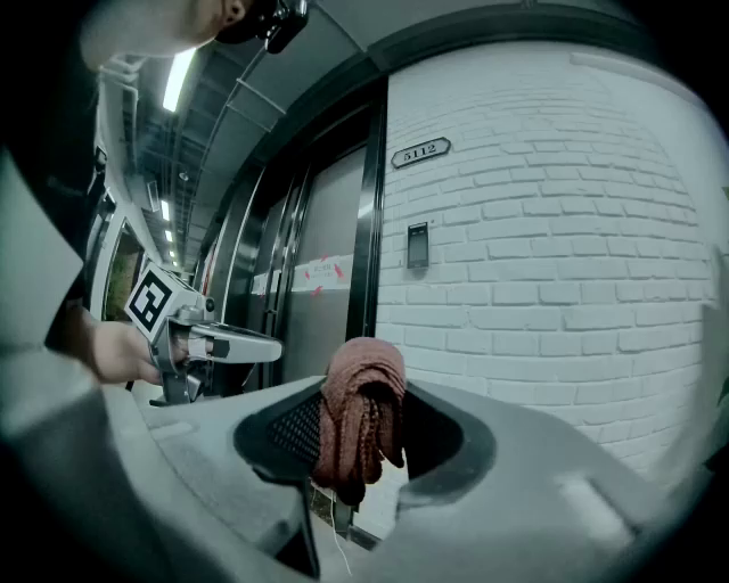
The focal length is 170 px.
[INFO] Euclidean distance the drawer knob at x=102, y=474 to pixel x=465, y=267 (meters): not in the image
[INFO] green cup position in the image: green cup not visible
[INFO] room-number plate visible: yes
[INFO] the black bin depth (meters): not found
